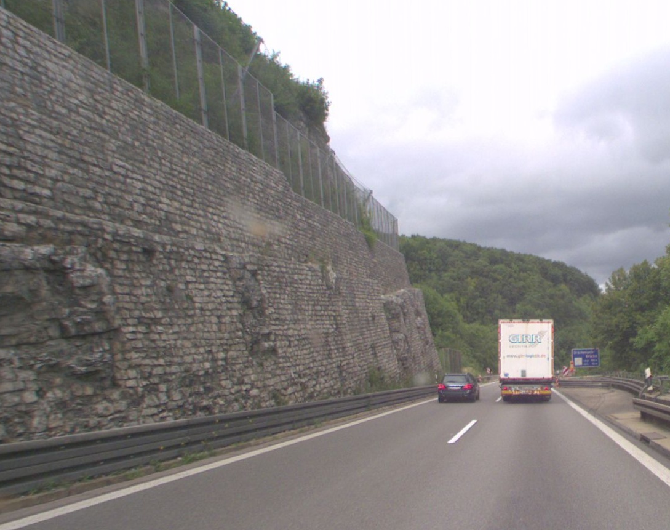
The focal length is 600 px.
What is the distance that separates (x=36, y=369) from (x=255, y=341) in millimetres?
7415

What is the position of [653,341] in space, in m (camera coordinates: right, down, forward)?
(26.49, 5.83, 45.35)

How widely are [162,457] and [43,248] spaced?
3.61 m

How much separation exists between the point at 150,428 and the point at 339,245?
20.9m

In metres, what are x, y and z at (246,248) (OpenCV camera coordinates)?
(-2.41, -0.41, 20.32)

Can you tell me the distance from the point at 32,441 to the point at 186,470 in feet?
6.65

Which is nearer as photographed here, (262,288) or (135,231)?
(135,231)

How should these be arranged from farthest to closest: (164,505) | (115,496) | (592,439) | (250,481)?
(592,439), (250,481), (115,496), (164,505)

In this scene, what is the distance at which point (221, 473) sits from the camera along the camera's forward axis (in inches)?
393

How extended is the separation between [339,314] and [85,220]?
13.6 meters

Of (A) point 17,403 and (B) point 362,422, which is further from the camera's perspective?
(B) point 362,422

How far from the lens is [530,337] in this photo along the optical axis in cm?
2554

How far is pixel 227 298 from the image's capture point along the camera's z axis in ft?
53.0

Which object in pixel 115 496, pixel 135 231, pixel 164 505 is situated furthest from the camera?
pixel 135 231

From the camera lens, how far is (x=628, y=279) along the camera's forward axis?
2041 inches

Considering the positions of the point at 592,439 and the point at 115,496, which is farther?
the point at 592,439

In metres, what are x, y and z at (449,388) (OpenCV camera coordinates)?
(5.29, 5.55, 27.37)

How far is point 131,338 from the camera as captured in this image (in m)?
12.3

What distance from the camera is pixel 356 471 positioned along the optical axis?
9147mm

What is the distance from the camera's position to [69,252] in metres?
11.6

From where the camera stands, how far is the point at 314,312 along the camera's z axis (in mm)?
22012

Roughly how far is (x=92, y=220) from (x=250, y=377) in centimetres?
533

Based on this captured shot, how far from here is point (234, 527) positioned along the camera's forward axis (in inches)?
244
